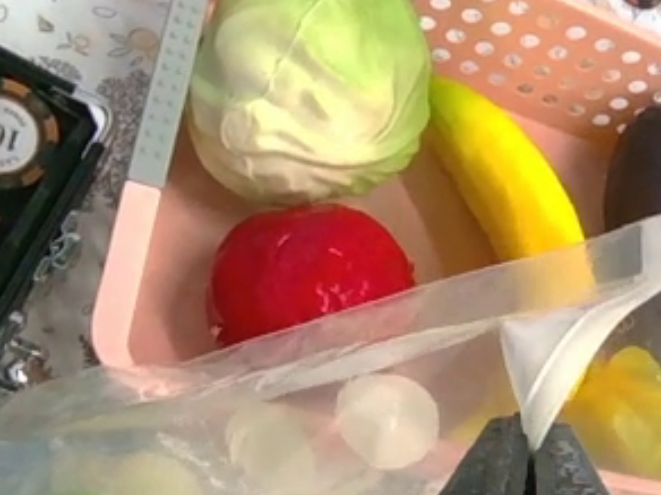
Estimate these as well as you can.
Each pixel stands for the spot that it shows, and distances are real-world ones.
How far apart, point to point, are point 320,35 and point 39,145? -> 11.0 centimetres
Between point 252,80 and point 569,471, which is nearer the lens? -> point 569,471
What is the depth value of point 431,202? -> 43.3 centimetres
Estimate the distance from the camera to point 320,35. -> 34.5 centimetres
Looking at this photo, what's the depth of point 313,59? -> 34.5 centimetres
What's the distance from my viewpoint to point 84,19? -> 43.2 centimetres
